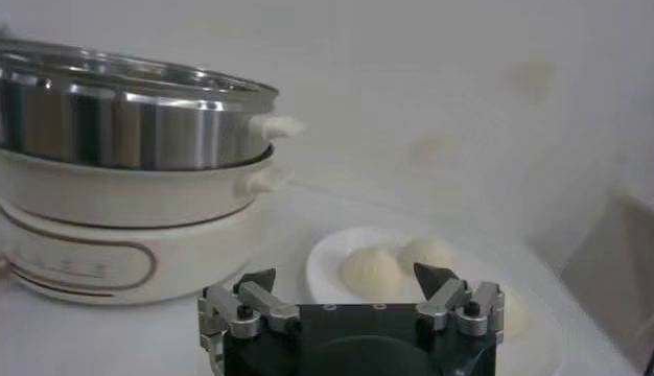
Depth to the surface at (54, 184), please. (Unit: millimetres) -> 264 millimetres
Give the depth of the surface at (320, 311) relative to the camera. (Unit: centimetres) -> 16.3 centimetres
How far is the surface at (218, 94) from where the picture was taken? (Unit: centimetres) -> 29.0 centimetres
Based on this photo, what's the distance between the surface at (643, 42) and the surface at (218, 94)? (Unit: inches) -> 29.0 inches
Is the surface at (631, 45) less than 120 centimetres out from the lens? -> yes
